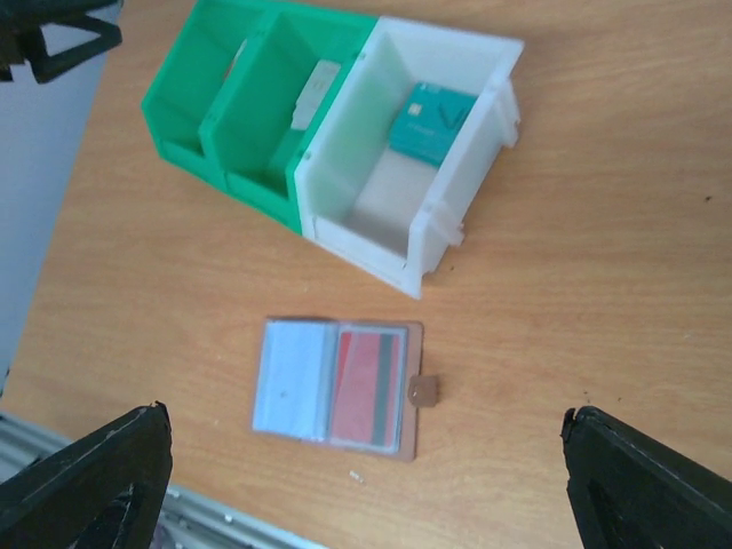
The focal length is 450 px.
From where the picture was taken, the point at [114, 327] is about 0.522 meters away.
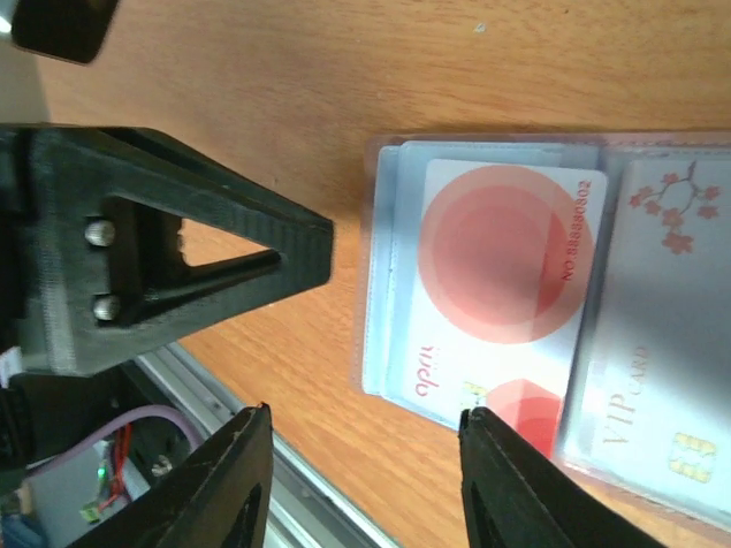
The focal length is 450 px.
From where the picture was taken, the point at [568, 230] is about 0.124 meters away.
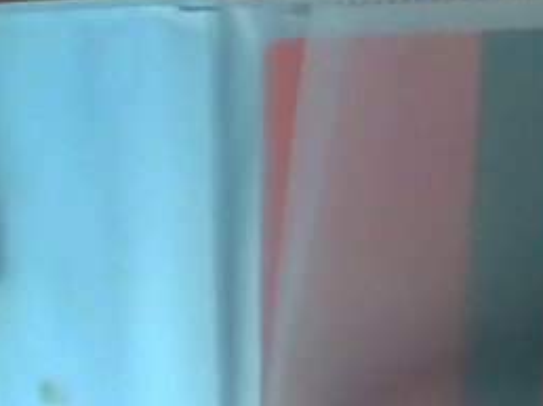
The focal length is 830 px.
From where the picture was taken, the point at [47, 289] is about 0.142 meters away.
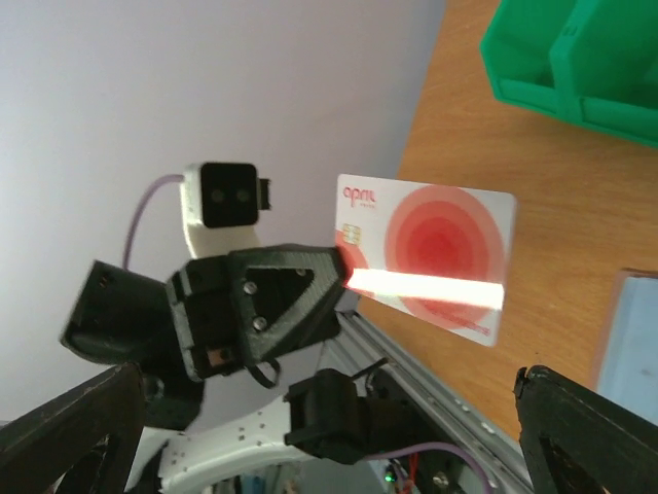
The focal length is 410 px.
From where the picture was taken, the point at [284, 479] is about 0.787 meters away.
